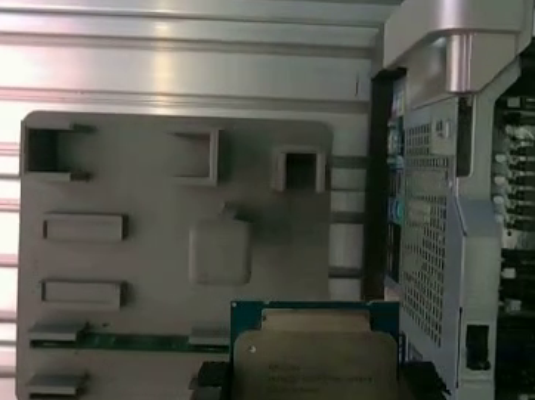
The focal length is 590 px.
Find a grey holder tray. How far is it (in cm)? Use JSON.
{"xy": [150, 285], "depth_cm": 41.2}
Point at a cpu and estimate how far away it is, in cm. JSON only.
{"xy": [317, 399], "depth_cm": 15.1}
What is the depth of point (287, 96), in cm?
42.1
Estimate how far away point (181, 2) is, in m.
0.42
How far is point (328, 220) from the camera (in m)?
0.42
